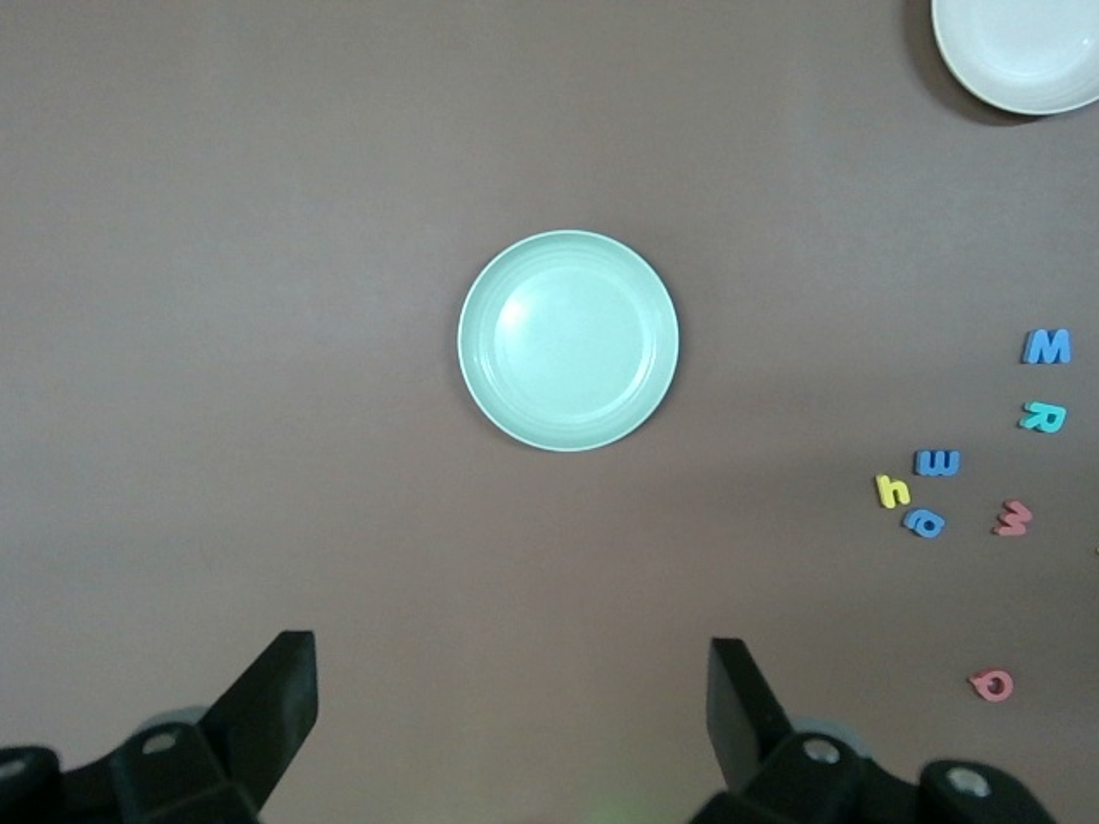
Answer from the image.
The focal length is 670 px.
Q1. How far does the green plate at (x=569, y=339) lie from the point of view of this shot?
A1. around 62.4 cm

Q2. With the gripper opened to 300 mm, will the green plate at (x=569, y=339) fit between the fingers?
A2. yep

